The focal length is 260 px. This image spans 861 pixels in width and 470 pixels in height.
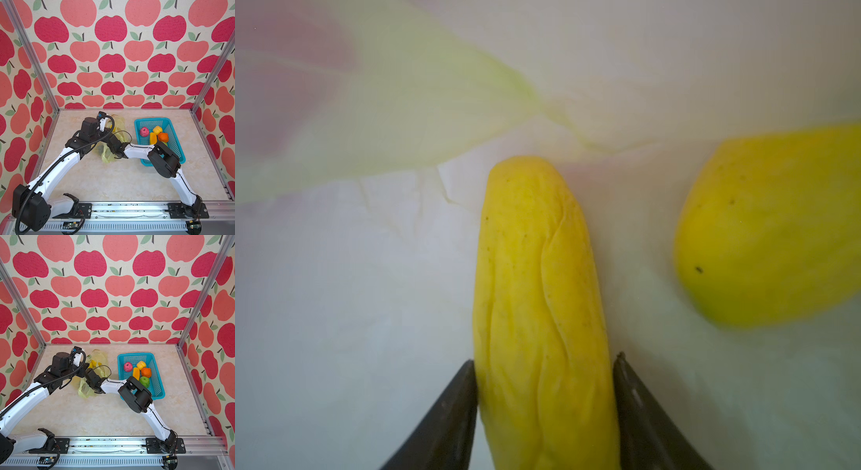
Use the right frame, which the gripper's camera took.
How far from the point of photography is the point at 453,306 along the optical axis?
0.154 metres

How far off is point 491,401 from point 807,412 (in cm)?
9.8

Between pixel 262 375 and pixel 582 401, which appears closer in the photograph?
pixel 582 401

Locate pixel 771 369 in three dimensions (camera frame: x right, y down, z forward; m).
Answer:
(0.074, 0.042, 0.091)

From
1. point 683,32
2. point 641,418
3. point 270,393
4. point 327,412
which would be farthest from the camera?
point 270,393

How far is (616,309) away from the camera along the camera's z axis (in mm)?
117

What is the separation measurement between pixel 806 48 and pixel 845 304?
10.4 centimetres

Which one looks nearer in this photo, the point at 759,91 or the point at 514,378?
the point at 514,378

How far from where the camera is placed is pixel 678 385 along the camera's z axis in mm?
100

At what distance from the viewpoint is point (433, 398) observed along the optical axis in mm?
143

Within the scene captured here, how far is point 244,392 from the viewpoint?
0.703 ft

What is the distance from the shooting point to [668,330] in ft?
0.350

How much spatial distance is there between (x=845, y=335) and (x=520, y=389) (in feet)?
0.339

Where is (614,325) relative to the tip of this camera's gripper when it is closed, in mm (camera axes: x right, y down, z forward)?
(32, -11, 19)

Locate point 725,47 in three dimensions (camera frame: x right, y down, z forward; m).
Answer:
(0.088, -0.088, 0.131)

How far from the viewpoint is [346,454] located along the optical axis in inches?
6.15

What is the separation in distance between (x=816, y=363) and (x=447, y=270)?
6.55 inches

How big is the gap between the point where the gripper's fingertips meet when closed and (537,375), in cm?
2.0

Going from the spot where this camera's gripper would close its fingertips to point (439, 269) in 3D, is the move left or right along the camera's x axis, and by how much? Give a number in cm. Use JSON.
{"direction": "left", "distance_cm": 6.5}

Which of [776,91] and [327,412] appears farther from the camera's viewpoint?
[327,412]

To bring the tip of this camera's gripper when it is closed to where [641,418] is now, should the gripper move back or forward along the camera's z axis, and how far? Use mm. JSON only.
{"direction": "back", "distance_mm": 26}

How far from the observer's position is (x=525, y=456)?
0.246ft

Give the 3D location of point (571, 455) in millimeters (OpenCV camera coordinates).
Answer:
(6, 55, 73)

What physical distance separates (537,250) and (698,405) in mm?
77

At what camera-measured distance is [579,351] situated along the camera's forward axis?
0.080m

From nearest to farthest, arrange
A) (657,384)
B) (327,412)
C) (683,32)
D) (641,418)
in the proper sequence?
(641,418), (657,384), (683,32), (327,412)

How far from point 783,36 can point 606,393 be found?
164 mm
